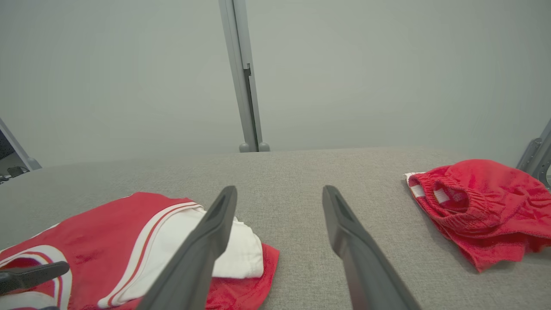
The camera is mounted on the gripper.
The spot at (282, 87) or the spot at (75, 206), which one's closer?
spot at (75, 206)
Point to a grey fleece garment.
grey fleece garment not found
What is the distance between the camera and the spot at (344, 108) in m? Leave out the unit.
0.705
